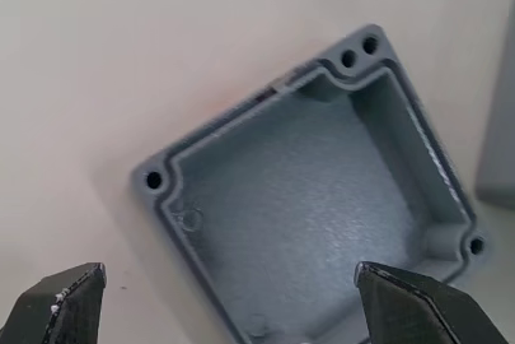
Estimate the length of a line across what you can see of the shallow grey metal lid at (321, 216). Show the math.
True size ≈ 7.7 cm
Edge pixels: (204, 293), (437, 142)
Size in pixels = sqrt((437 - 204)^2 + (293 - 142)^2) = 278 px
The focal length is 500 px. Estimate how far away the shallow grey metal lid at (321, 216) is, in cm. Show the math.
Distance from the camera = focal length * true size / size in pixels = 500 * 7.7 / 278 = 13.8 cm
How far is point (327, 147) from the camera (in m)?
0.141
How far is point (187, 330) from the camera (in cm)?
13.3
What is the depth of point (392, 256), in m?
0.146
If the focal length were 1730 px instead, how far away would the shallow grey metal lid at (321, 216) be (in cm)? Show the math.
Distance from the camera = focal length * true size / size in pixels = 1730 * 7.7 / 278 = 47.9 cm
